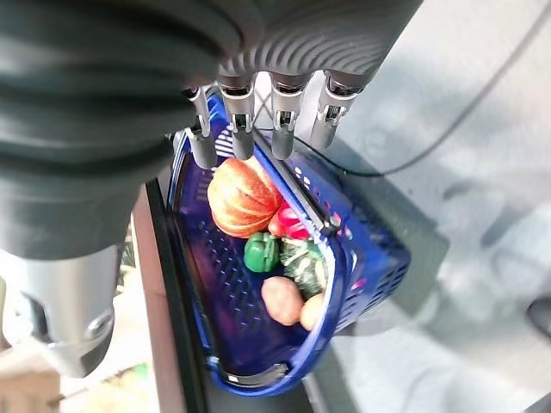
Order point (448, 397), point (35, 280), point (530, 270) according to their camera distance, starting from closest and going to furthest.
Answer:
point (35, 280)
point (530, 270)
point (448, 397)

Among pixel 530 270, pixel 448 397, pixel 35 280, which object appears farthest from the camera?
pixel 448 397

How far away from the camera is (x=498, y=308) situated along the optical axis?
47.1cm

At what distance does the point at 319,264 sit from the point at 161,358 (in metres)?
0.297

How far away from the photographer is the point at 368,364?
0.636 meters

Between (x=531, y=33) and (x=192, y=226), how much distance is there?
700mm

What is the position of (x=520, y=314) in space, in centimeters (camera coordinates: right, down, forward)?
(41.8, 14.9, 45.1)

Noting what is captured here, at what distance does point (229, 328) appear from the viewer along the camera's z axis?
0.474 meters

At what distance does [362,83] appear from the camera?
113 mm

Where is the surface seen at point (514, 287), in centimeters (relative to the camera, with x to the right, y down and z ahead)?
(41.2, 10.6, 45.5)

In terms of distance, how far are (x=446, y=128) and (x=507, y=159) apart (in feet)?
0.378

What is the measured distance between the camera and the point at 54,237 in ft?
0.183

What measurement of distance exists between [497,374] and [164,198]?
0.719 meters

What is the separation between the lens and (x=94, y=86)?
44 millimetres

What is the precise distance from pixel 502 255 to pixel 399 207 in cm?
18.3

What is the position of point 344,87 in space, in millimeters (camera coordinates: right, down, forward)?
(35, -59, 119)

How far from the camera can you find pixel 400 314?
582 mm

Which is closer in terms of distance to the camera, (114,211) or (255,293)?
(114,211)

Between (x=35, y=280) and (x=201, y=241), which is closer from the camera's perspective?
(x=35, y=280)

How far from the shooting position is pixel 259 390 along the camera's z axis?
0.352 meters

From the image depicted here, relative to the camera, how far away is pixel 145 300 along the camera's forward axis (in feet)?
1.397

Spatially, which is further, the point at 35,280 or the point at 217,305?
the point at 217,305

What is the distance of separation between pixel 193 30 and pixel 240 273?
548mm
